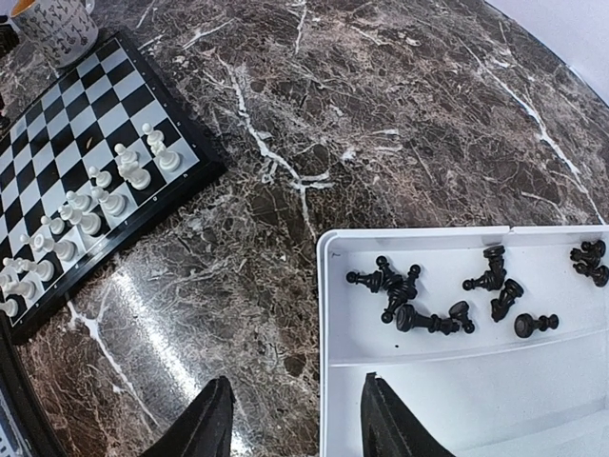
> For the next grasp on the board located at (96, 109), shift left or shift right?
Hmm, left.
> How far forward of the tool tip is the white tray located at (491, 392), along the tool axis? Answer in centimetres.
Around 5.9 centimetres to go.
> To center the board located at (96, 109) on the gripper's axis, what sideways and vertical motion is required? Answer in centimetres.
To center the board located at (96, 109) on the tool axis, the gripper moves 21.4 centimetres left and 7.9 centimetres up.
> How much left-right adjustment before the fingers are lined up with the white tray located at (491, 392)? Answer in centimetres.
Roughly 14.5 centimetres right for the white tray located at (491, 392).
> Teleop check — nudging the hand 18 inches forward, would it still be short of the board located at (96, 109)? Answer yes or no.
no
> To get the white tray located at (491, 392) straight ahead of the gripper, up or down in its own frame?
In gripper coordinates, the vertical direction toward the white tray located at (491, 392) is down.
